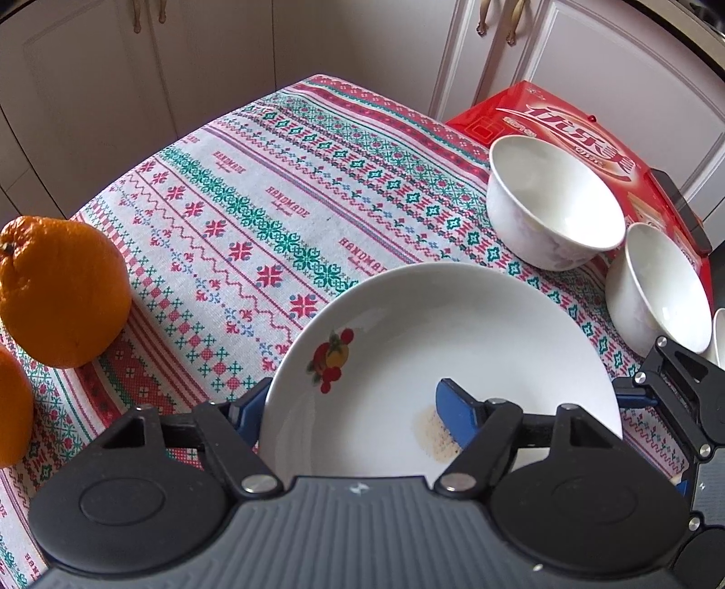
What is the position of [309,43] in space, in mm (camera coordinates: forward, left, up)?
(725, 138, 725)

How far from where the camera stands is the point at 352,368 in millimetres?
152

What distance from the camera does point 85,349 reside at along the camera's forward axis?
5.25 inches

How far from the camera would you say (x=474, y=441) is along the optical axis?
0.077m

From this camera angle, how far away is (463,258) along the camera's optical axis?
21.3 centimetres

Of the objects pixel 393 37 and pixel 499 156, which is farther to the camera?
pixel 393 37

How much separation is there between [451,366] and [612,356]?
0.457 ft

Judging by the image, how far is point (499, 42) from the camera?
0.475 metres

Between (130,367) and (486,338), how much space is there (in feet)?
0.638

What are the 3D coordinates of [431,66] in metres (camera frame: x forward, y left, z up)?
(0.605, -0.162, 0.533)

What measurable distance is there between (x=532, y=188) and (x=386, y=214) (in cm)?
12.2

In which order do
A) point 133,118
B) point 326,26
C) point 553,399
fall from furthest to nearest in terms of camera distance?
1. point 326,26
2. point 133,118
3. point 553,399

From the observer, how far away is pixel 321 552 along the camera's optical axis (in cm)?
4.3

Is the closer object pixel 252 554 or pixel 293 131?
pixel 252 554

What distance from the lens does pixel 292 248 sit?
20.4cm

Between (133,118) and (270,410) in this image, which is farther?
(133,118)

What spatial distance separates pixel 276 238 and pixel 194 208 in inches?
2.79

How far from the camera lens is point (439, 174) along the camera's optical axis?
253 mm

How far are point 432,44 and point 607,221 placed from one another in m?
0.623

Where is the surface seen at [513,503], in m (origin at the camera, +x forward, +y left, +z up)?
(0.051, -0.029, -0.038)

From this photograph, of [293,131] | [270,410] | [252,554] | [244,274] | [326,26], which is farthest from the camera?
[326,26]

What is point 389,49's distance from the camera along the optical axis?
2.049 feet

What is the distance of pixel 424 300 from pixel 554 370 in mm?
81
